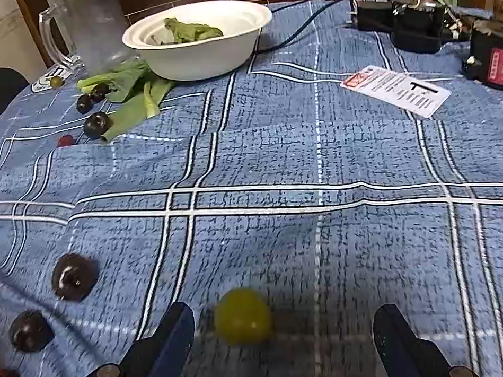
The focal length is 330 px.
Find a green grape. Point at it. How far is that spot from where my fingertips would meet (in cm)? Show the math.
Where the fingertips would meet: pixel (284, 312), depth ≈ 12.9 cm
Green grape: pixel (243, 323), depth ≈ 12.2 cm
Ahead = object depth − fingertip depth = 12.2 − 12.9 = -0.7 cm
Right of the fingertips ≈ -1.6 cm
Down from the fingertips ≈ 0.3 cm
Straight-line distance = √(ahead² + right² + down²) = √((-0.7)² + (-1.6)² + 0.3²) = 1.8 cm
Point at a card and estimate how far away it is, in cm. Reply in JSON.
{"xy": [396, 89], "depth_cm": 24.1}
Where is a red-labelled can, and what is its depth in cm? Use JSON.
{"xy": [495, 63], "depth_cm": 21.8}
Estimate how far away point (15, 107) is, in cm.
39.7
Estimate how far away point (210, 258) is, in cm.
16.3
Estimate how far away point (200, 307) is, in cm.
14.6
